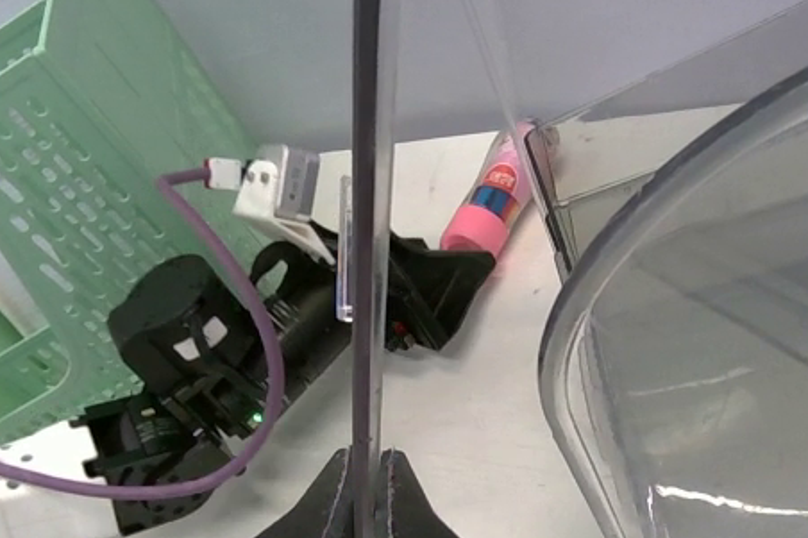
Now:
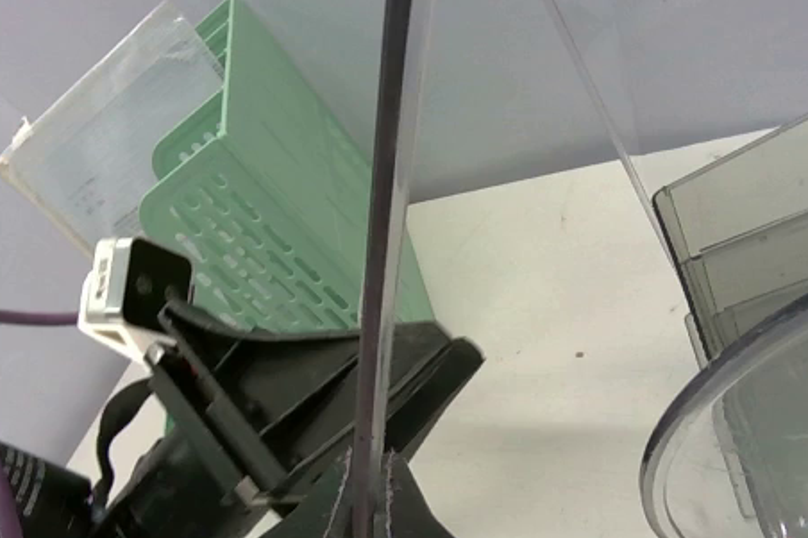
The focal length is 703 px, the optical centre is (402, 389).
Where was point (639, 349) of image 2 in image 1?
[501, 329]
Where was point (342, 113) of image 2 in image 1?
[201, 49]
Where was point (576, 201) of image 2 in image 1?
[447, 170]
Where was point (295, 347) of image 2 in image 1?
moved
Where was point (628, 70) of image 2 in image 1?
[506, 37]
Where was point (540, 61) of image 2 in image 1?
[417, 16]
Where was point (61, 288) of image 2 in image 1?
out of view
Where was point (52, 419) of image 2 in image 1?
out of view
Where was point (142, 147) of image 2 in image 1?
out of view
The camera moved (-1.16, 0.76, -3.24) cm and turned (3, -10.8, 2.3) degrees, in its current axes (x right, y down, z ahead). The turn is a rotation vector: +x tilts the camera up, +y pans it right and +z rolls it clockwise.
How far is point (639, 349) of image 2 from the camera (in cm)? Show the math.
In image 1: (501, 329)
Lens distortion: small
Without the rotation = (501, 329) rotated by (-3, 10.8, -2.3) degrees = (639, 357)
Disparity in y = 357 - 349 = 8 px, too small to triangulate
Depth by eye: about 49.8 cm
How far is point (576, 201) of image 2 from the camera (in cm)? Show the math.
In image 1: (447, 170)
Lens distortion: small
Without the rotation = (447, 170) rotated by (-3, 10.8, -2.3) degrees = (573, 200)
Disparity in x = 573 - 576 = -3 px, too small to triangulate
Depth by eye: about 63.4 cm
